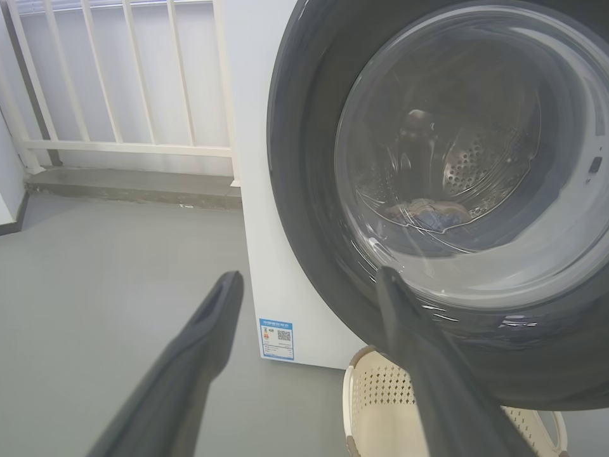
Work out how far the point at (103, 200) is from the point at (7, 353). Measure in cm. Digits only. 93.4
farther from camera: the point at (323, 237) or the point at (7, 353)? point at (7, 353)
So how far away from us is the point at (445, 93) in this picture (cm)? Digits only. 37.5
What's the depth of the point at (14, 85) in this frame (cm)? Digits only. 129.2
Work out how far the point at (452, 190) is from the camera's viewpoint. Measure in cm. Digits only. 44.2
